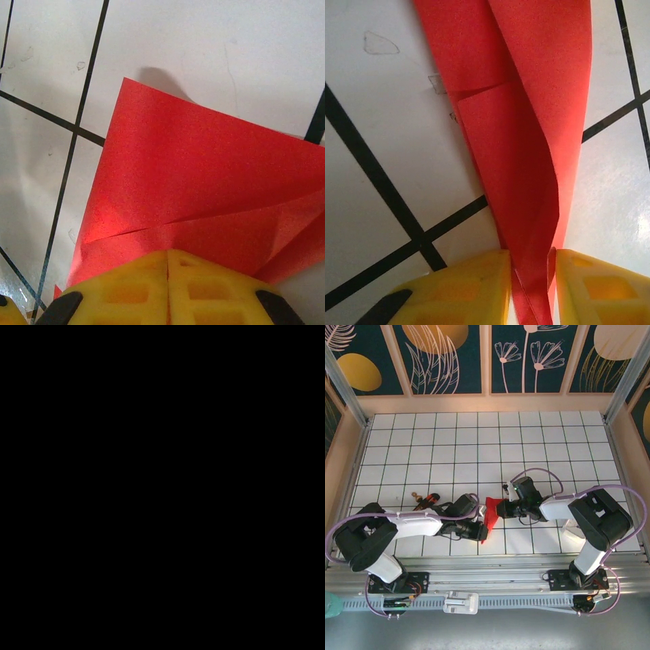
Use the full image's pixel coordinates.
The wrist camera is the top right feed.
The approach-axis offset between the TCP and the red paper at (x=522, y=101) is 15 millimetres.
